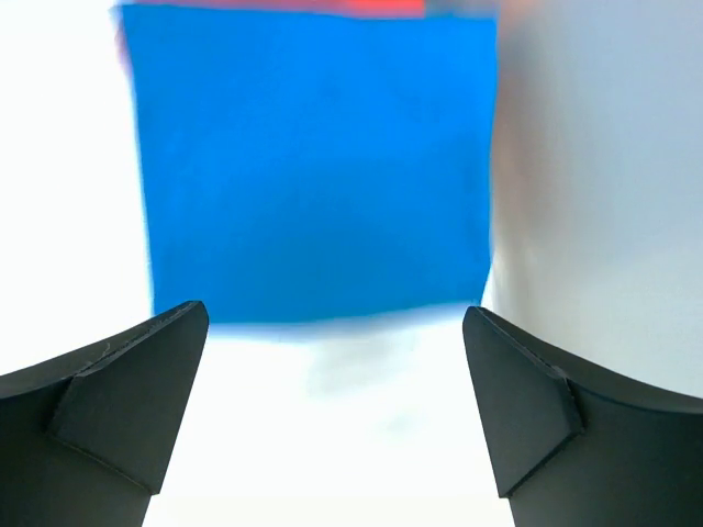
Looking at point (80,457) and point (549,246), what sits nearer the lens is point (80,457).
The distance from the camera to point (515,70) is 12.5 in.
The vector from point (549,246) to point (526,156) has a length of 2.7 in.
The scene depth at point (526,156) is 12.6 in.
Looking through the camera, point (509,412) is about 4.3 in away.
Seen from the camera, point (232,371) lies at a depth of 12.8 in.
